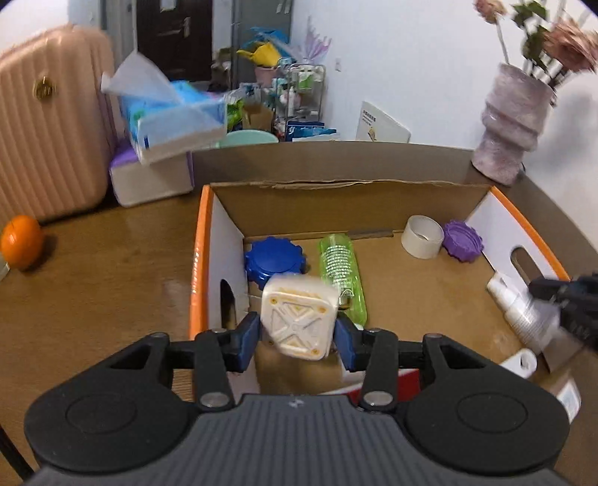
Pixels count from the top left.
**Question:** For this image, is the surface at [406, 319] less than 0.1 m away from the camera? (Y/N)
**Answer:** N

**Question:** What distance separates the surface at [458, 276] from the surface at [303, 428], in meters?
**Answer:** 0.270

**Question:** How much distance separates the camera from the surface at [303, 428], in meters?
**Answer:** 0.049

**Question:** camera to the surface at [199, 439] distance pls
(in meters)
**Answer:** 0.044

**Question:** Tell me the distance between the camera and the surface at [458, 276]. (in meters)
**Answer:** 0.260

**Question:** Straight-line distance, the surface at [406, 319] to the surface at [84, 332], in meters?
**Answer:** 0.281

